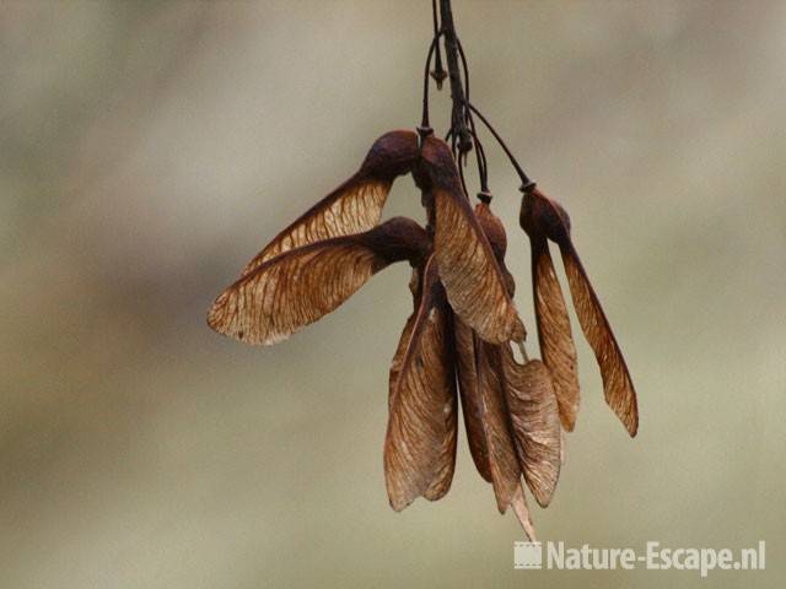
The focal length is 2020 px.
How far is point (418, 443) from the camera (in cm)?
28.0
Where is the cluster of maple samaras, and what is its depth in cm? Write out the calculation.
Location: (443, 322)
Opposite edges: (315, 207), (635, 432)
Span in the image = √((635 − 315)² + (432 − 207)²) = 391 px
Physical span ≈ 5.6 cm
Distance from the camera = focal length × physical span ÷ span in the image = 2020 × 5.6 ÷ 391 = 28.9 cm
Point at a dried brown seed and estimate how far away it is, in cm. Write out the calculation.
Location: (421, 401)
Opposite edges: (404, 507), (434, 259)
Span in the image = √((434 − 404)² + (507 − 259)²) = 250 px
Physical span ≈ 3.5 cm
Distance from the camera = focal length × physical span ÷ span in the image = 2020 × 3.5 ÷ 250 = 28.3 cm
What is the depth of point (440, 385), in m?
0.284
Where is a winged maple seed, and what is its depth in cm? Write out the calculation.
Location: (556, 318)
Opposite edges: (529, 190), (630, 433)
Span in the image = √((630 − 529)² + (433 − 190)²) = 263 px
Physical span ≈ 3.9 cm
Distance from the camera = focal length × physical span ÷ span in the image = 2020 × 3.9 ÷ 263 = 30.0 cm
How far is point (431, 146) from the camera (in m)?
0.294
